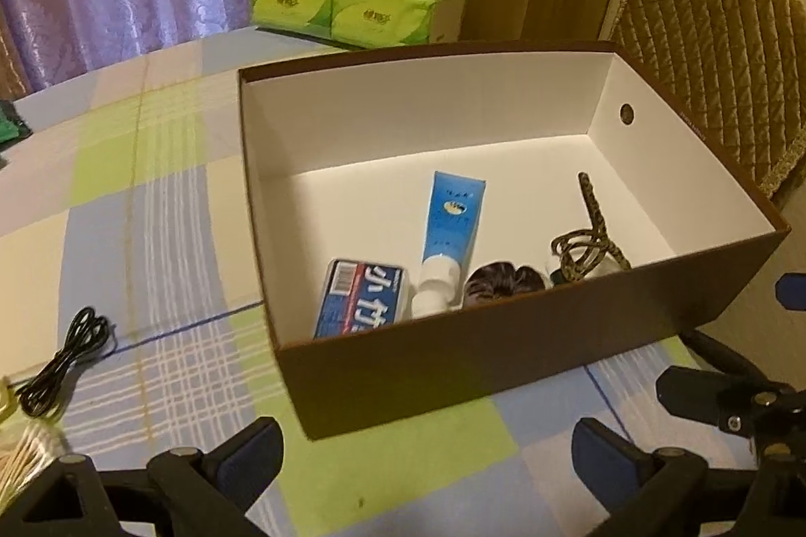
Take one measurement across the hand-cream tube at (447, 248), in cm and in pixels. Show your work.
Real size ≈ 3.2 cm
Opposite edges: (425, 244), (468, 252)
Size in the image = √((468 − 425)² + (252 − 244)²) = 44 px
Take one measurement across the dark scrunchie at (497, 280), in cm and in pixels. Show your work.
Real size ≈ 5.2 cm
Opposite edges: (464, 288), (537, 272)
Size in the image = √((537 − 464)² + (288 − 272)²) = 75 px
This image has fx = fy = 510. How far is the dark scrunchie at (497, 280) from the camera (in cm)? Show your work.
Distance = focal length × real size ÷ size in the image = 510 × 5.2 ÷ 75 = 35.4 cm
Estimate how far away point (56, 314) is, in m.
0.332
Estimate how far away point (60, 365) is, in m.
0.293
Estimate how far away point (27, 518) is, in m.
0.061
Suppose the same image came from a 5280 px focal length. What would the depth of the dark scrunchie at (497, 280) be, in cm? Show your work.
Distance = focal length × real size ÷ size in the image = 5280 × 5.2 ÷ 75 = 366.1 cm
